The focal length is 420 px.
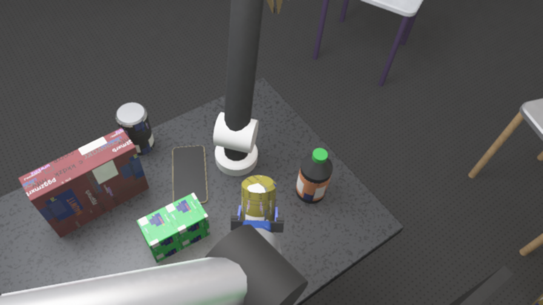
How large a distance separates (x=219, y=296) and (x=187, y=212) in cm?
34.3

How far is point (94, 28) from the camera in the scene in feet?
7.654

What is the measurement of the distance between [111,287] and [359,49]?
84.68 inches

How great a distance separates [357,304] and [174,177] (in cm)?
93.2

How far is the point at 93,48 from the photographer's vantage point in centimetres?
224.3

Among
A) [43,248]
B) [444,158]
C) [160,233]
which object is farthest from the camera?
[444,158]

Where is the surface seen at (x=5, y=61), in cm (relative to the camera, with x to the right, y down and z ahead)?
(-134.4, -46.1, 214.7)

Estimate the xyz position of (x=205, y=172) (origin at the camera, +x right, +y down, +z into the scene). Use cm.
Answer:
(-15.3, 4.7, 98.5)

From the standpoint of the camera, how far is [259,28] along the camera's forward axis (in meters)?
0.773

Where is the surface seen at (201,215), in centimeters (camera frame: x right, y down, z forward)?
(-13.8, 12.3, 83.4)

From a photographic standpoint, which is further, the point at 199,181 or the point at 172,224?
the point at 199,181

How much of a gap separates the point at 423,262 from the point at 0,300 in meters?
1.542

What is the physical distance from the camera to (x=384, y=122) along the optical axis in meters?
2.067

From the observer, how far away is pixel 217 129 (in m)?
0.901

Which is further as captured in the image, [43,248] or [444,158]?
[444,158]

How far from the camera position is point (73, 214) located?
852 mm

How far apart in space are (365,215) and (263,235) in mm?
399

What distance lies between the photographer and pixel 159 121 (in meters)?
1.982

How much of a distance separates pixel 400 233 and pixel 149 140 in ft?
3.777

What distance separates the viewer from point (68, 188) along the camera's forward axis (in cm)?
79.1

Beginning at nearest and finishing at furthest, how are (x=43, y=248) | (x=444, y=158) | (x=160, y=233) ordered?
(x=160, y=233)
(x=43, y=248)
(x=444, y=158)

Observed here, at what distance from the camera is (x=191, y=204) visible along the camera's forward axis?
84.6 cm

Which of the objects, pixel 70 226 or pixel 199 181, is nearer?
pixel 70 226
